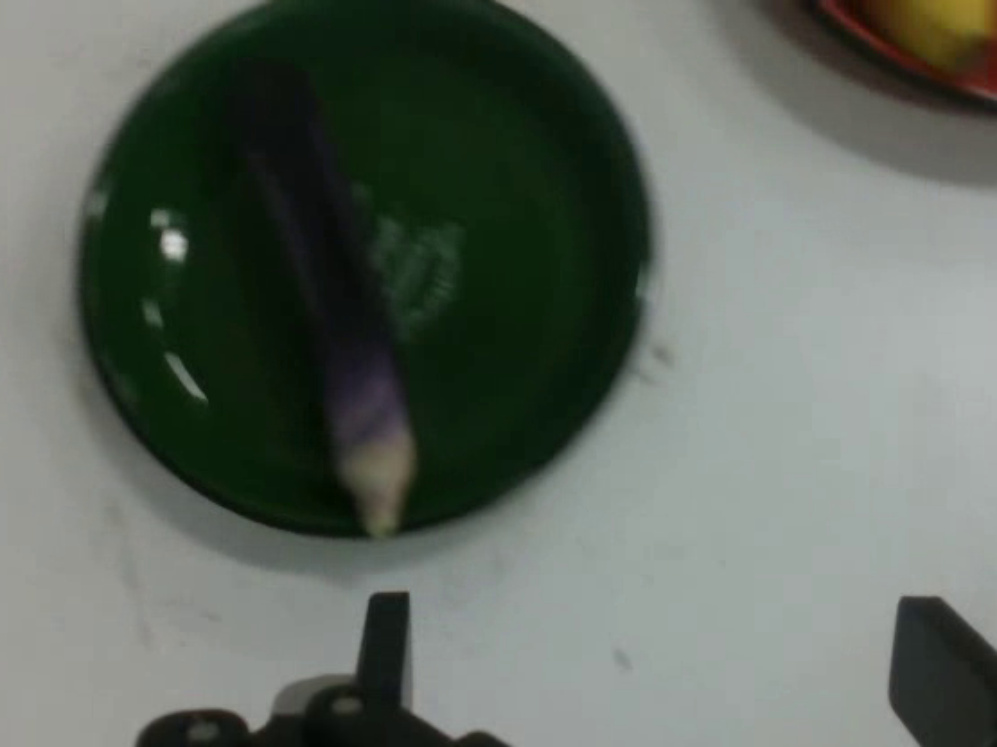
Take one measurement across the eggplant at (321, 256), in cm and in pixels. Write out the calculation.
Actual size ≈ 19.1 cm
Endpoints: (262, 63), (401, 518)
Size in pixels = √((401 − 262)² + (518 − 63)²) = 476 px
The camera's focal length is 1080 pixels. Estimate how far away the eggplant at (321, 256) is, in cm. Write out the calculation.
Depth = focal length × actual size ÷ size in pixels = 1080 × 19.1 ÷ 476 = 43.3 cm
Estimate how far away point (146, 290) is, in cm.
43.6
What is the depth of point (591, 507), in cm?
41.2
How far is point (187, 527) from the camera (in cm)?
42.8
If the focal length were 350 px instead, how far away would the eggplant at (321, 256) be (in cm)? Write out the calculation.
Depth = focal length × actual size ÷ size in pixels = 350 × 19.1 ÷ 476 = 14.0 cm
